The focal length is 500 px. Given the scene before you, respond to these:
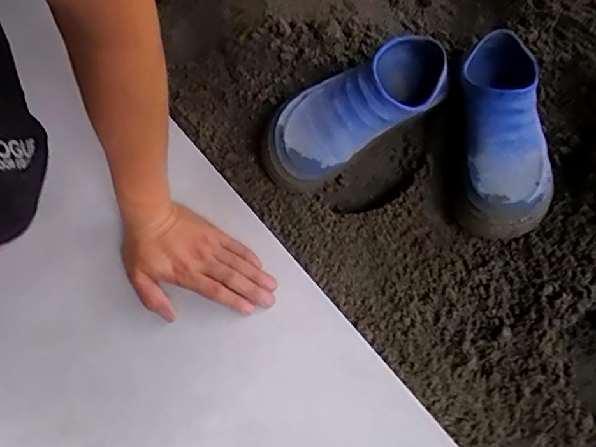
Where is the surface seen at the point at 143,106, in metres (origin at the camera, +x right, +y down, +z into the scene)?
(-0.127, -0.095, 0.416)

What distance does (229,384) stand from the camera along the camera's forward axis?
0.539m

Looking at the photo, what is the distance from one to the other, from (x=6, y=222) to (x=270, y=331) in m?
0.288

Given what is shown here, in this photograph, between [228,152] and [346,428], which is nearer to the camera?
[346,428]

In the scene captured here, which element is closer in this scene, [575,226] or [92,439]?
[92,439]

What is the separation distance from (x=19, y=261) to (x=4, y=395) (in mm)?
146

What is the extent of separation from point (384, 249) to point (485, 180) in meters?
0.140

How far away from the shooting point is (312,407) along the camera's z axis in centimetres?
53.5

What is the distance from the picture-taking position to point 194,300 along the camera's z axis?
0.567 meters

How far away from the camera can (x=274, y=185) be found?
0.626 meters

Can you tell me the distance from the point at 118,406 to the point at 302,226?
0.918ft

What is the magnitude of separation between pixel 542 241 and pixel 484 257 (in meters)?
0.068

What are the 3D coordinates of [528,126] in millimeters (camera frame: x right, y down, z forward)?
(265, -112, 579)

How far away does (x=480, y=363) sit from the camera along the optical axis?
54.9 centimetres

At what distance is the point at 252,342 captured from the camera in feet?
1.822

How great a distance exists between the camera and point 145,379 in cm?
53.5

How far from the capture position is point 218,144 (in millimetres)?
654

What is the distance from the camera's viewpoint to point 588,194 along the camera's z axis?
1.928 ft

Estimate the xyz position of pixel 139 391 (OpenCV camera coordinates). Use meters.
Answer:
(-0.166, 0.176, 0.530)

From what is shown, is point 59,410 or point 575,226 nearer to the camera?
point 59,410

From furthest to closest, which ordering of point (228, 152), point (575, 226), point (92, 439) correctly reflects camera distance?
point (228, 152)
point (575, 226)
point (92, 439)

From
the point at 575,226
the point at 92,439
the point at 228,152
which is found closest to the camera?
the point at 92,439
